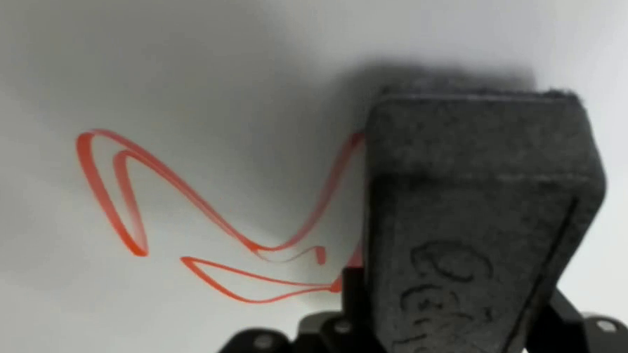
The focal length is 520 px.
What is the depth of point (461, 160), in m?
0.10
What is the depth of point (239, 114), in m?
0.15
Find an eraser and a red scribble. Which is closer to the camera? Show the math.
Eraser: pixel (483, 219), depth ~ 10.8 cm
Red scribble: pixel (195, 196), depth ~ 17.8 cm
Comparison: 10.8 < 17.8
Answer: eraser
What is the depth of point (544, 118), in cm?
11.1
